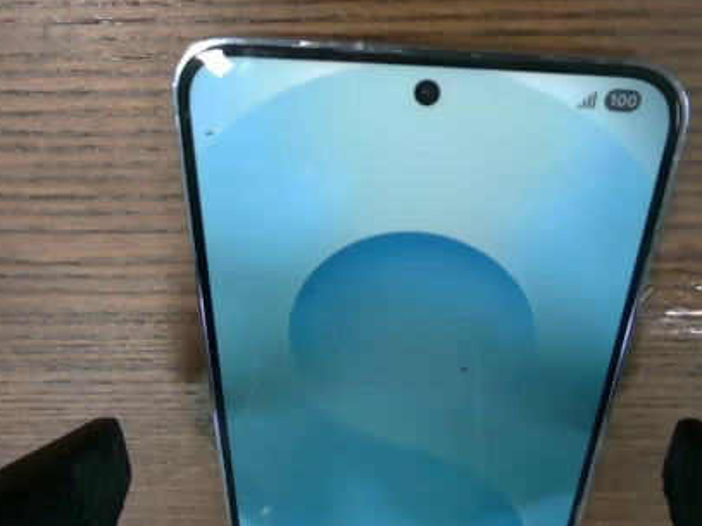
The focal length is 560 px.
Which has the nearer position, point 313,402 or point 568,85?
point 568,85

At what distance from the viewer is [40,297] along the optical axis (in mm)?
107

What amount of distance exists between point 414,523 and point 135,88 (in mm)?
95

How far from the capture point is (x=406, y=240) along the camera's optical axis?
8.6cm

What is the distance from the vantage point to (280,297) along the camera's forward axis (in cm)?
9.3

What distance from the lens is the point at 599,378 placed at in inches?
3.67

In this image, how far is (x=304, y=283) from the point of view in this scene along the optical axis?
9.1 cm

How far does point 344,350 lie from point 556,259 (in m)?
0.038

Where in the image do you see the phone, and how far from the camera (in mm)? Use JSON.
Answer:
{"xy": [428, 319], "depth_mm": 91}

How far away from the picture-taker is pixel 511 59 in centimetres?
7.4

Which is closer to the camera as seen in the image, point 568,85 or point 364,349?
point 568,85

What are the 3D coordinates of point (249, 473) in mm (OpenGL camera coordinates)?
(-20, -41, -112)

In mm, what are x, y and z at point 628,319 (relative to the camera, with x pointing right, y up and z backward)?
(46, -9, -88)

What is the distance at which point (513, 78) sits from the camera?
0.240ft

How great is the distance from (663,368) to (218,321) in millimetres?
81

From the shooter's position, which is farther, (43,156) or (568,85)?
(43,156)

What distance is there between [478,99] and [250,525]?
0.097 meters

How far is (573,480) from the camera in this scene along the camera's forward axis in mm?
104
